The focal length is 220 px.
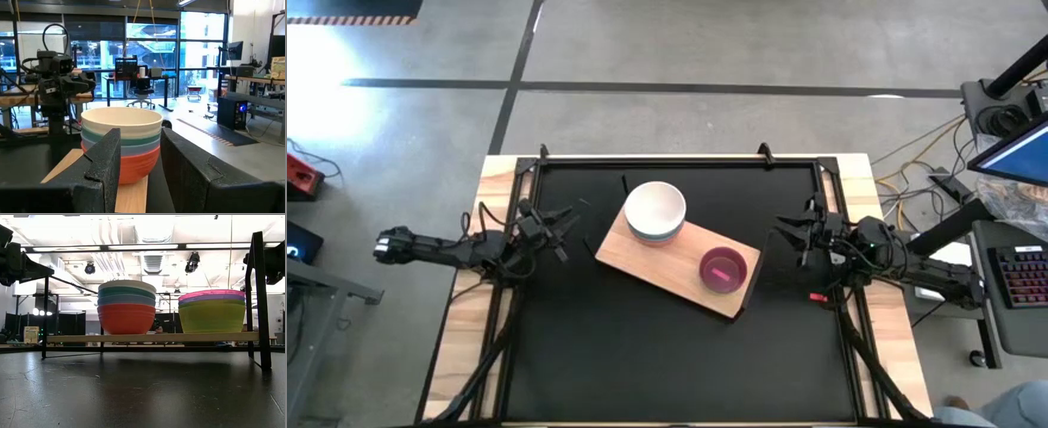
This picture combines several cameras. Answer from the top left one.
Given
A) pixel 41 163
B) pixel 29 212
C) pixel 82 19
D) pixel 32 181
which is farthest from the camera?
pixel 82 19

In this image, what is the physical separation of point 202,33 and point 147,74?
1655mm

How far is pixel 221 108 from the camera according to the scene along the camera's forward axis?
3.700 metres

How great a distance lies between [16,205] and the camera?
3.4cm

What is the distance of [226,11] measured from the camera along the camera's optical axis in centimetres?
501.0

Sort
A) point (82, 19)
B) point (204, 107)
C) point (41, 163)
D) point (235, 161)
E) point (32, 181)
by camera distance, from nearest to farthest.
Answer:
point (32, 181), point (41, 163), point (235, 161), point (82, 19), point (204, 107)

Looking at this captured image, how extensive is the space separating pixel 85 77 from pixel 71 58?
0.259 feet

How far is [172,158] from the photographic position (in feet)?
0.287

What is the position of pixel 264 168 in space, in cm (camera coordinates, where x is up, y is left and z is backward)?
(-62.0, -119.5, -223.9)

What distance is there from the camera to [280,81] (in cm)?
278.4

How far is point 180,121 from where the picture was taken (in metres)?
3.782

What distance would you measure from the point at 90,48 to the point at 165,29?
1689 millimetres

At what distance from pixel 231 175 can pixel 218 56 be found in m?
5.366

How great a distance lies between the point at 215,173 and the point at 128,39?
4.648 m

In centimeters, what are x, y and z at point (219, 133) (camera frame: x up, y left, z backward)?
(-39.0, -110.9, -323.3)

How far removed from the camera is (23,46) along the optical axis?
11.710 feet

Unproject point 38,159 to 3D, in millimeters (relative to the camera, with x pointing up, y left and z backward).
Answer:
(-141, 276, -553)

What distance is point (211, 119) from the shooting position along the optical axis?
390.4cm

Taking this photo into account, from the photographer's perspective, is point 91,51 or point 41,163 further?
point 91,51

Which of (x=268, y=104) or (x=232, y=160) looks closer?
(x=232, y=160)

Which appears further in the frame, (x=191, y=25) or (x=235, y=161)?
(x=191, y=25)

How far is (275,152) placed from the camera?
2.641m

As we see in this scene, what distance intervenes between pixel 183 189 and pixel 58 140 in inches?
26.87
